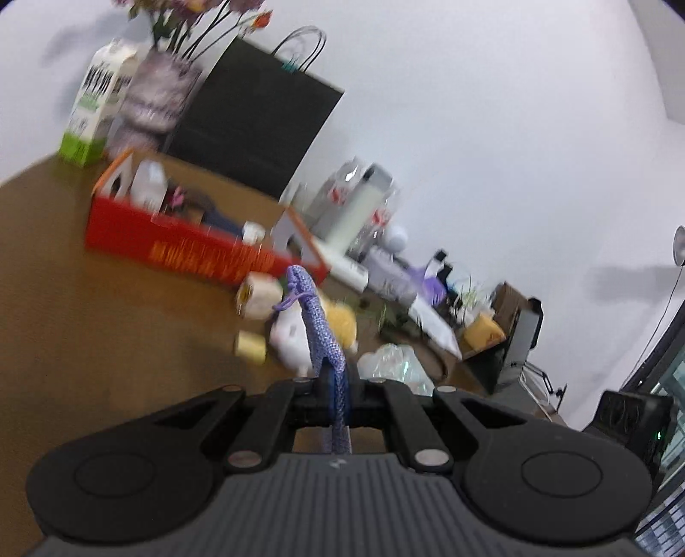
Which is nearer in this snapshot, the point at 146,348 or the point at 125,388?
the point at 125,388

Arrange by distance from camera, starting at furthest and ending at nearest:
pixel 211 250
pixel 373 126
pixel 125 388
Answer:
pixel 373 126 > pixel 211 250 > pixel 125 388

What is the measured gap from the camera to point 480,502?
0.142 ft

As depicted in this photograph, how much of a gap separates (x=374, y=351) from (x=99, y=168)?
0.59 m

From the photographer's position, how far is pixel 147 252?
1.056 feet

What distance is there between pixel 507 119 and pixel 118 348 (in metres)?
1.05

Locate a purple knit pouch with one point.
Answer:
[319, 325]

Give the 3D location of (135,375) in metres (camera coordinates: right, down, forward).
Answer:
(-0.169, 0.073, 0.217)

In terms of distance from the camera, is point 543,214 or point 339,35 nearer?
point 339,35

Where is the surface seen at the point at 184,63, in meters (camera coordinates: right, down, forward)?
(-0.279, -0.399, 0.418)

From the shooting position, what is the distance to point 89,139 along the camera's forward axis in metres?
0.38

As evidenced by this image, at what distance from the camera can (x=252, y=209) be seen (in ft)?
1.89

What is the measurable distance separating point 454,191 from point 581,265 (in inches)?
39.43

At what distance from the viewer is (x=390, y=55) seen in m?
0.61

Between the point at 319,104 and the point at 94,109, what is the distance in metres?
0.42

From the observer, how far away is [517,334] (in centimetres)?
61.9

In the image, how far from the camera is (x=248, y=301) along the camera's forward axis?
0.36m

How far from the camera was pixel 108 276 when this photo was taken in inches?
10.91
